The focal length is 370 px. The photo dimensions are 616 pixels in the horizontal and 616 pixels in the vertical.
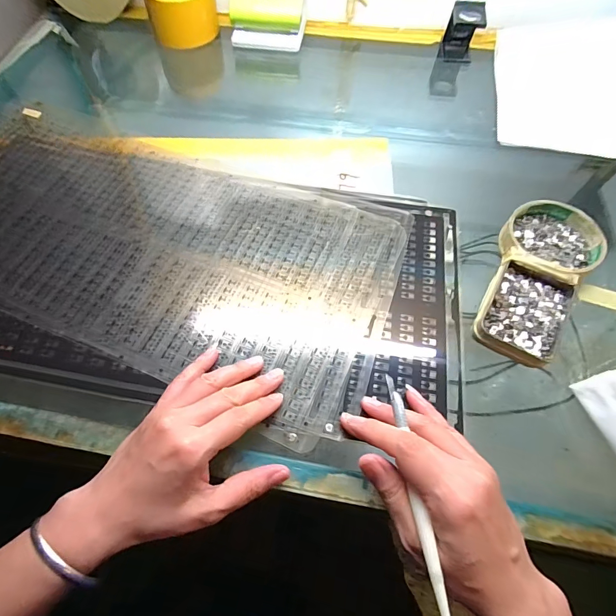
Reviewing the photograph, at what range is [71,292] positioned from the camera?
0.325 m

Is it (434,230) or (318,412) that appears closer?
(318,412)

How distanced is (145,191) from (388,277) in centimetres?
27.2

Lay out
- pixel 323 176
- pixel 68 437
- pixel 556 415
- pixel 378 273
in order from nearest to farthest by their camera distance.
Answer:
1. pixel 68 437
2. pixel 378 273
3. pixel 323 176
4. pixel 556 415

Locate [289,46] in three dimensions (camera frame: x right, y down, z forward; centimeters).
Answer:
(-2.9, -37.7, 54.9)

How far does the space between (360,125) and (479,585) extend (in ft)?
2.363

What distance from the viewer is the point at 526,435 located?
495mm

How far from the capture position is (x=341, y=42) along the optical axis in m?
0.598

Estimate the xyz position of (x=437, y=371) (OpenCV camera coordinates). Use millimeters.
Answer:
(105, 53, 308)

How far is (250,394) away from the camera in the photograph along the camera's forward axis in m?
0.268

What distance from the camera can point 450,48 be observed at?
56.3 cm

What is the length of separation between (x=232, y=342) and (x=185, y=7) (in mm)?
489

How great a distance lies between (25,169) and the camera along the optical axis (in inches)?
15.66

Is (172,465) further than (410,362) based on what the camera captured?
No

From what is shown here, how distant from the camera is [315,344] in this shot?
1.024 ft

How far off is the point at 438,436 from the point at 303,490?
104mm

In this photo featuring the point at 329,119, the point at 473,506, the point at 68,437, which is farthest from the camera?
the point at 329,119

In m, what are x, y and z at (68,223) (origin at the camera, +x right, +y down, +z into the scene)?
(-0.249, -0.087, 0.365)

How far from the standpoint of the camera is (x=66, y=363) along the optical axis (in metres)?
0.298

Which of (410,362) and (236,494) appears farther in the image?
(410,362)

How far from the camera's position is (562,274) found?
342mm

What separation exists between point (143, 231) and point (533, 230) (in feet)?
1.271

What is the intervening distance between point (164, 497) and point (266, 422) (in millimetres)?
89
